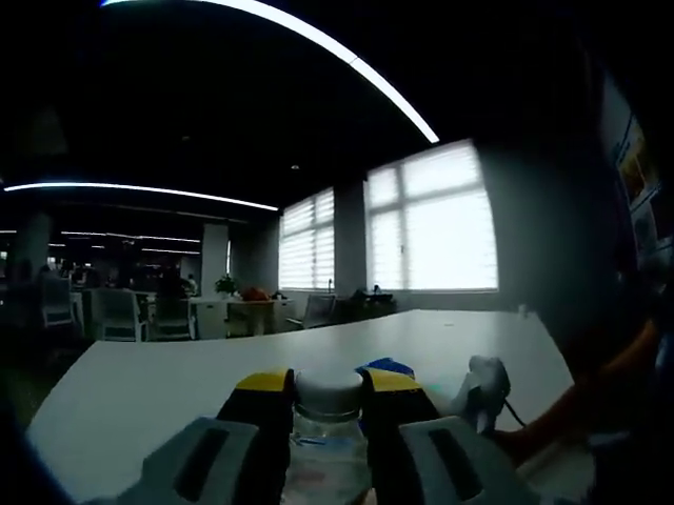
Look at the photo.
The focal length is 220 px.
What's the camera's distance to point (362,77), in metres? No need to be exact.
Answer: 1.3 m
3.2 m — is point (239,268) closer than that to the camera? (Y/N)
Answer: N
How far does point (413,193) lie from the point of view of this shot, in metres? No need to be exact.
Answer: 2.6 m
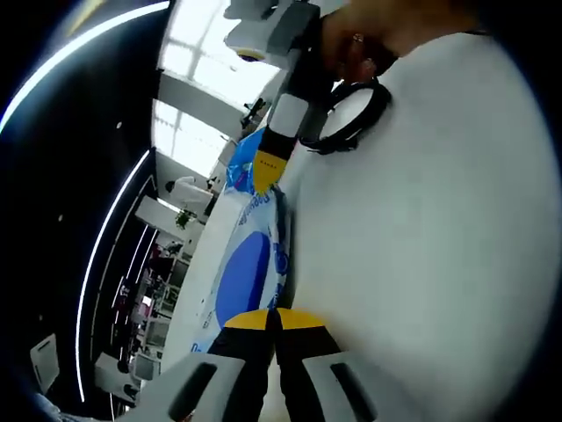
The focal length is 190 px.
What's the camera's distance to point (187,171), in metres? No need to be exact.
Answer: 4.1 m
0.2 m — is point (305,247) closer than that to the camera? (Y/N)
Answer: Y
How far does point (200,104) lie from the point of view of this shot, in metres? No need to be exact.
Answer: 2.3 m
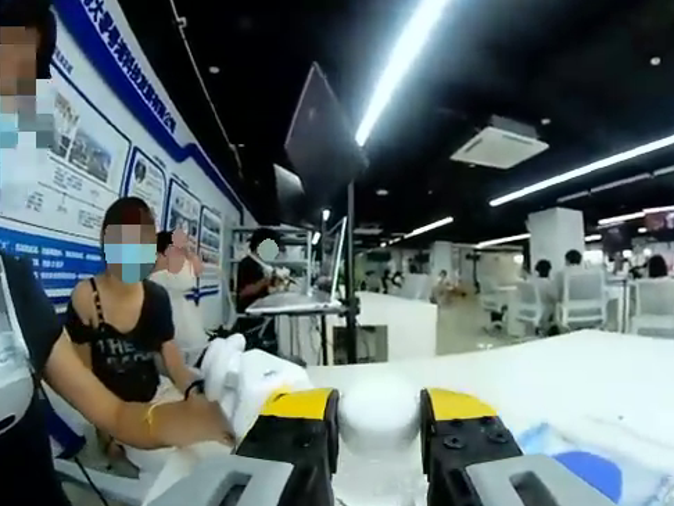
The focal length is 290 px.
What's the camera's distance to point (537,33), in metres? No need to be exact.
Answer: 1.4 m
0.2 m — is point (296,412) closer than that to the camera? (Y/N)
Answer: Y
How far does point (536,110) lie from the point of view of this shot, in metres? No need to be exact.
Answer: 2.4 m
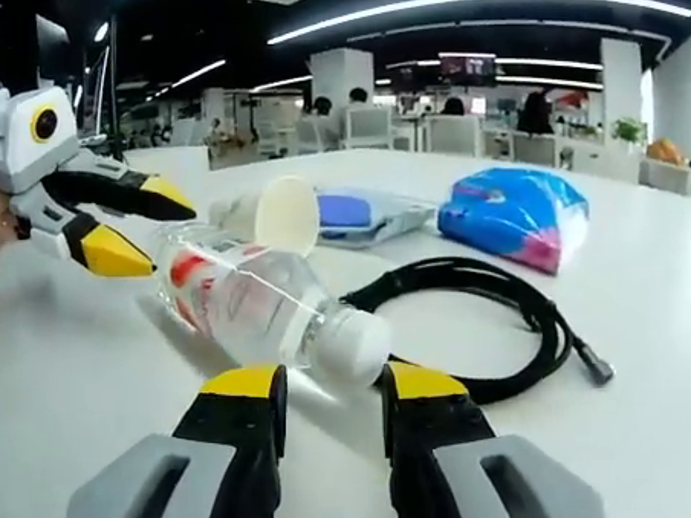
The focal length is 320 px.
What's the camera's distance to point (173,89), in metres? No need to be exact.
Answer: 4.3 m
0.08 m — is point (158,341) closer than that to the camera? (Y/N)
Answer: N
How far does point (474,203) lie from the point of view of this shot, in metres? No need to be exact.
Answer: 0.3 m
